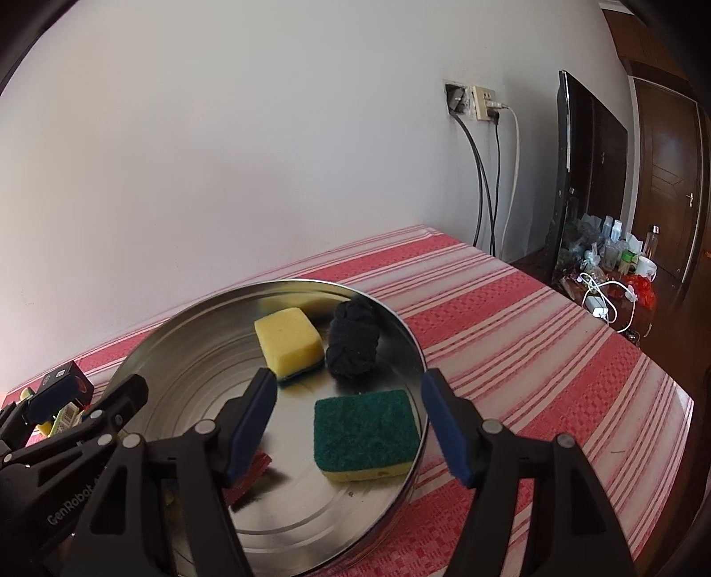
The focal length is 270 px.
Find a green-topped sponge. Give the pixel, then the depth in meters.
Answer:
(365,433), 0.155 meters

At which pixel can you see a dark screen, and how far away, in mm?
(565, 178), 416 mm

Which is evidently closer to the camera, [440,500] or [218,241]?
[440,500]

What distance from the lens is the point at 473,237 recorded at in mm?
618

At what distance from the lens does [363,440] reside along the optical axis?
0.496ft

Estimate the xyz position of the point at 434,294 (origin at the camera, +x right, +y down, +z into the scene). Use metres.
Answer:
(0.106, -0.009, 0.325)

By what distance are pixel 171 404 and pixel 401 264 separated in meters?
0.352

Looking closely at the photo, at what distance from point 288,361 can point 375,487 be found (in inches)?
4.98

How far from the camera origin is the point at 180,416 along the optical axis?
8.24 inches

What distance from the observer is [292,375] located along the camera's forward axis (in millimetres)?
235

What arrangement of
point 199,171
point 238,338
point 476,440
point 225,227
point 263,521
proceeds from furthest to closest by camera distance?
point 225,227 → point 199,171 → point 238,338 → point 263,521 → point 476,440

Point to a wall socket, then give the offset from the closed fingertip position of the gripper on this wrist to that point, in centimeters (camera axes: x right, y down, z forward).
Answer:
[482, 102], offset (30.3, -48.7, 30.8)

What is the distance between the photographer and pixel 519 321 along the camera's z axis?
259 mm

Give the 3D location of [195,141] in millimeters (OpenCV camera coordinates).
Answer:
(-220, -231, 297)

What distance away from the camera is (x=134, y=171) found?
272 millimetres

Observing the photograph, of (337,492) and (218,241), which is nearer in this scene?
(337,492)

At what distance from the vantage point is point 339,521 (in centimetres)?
13.1

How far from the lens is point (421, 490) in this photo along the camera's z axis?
0.143 m

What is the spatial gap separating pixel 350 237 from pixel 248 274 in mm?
192

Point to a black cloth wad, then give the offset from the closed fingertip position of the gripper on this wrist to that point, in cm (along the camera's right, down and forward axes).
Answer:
(353, 342), offset (0.3, -0.5, 8.1)

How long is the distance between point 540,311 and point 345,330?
0.771ft

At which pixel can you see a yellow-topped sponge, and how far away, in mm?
(289, 340), 239 mm
